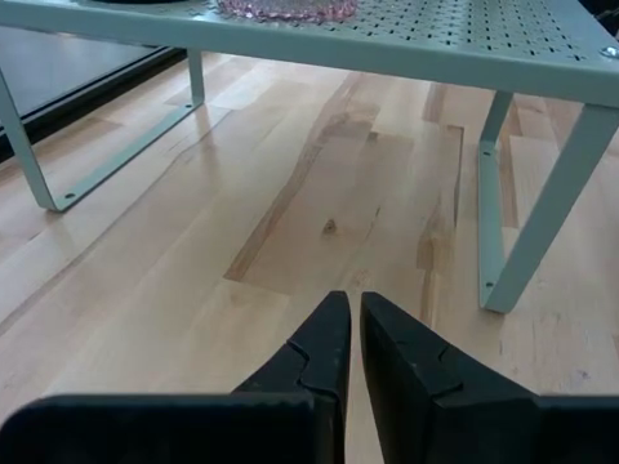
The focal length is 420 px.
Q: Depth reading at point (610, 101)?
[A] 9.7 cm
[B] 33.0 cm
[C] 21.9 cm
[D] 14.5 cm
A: D
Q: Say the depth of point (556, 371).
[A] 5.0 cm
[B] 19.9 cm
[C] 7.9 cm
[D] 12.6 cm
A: B
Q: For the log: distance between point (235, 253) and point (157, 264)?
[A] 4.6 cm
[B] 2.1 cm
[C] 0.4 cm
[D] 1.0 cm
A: A
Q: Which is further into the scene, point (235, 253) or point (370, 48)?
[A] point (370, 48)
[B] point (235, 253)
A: B
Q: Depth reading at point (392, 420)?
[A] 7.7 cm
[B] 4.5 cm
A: A
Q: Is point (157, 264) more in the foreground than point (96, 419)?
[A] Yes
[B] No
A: B
